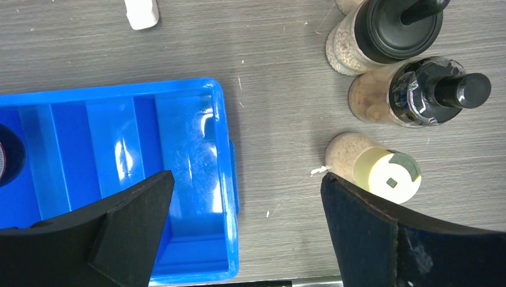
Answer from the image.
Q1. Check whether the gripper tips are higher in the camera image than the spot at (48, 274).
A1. Yes.

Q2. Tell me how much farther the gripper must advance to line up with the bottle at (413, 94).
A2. 3.3 in.

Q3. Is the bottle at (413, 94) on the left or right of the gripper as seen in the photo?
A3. Right.

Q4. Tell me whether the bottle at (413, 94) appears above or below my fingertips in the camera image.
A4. Above.

